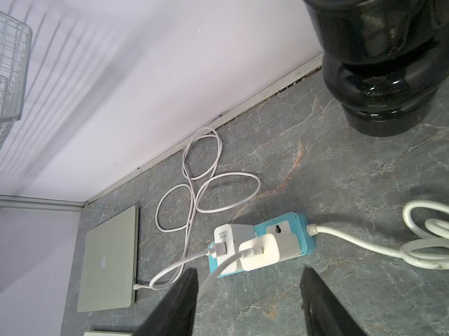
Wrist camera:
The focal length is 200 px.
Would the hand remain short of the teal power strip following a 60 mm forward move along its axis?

Yes.

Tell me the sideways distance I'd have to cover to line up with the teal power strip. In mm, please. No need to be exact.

59 mm to the right.

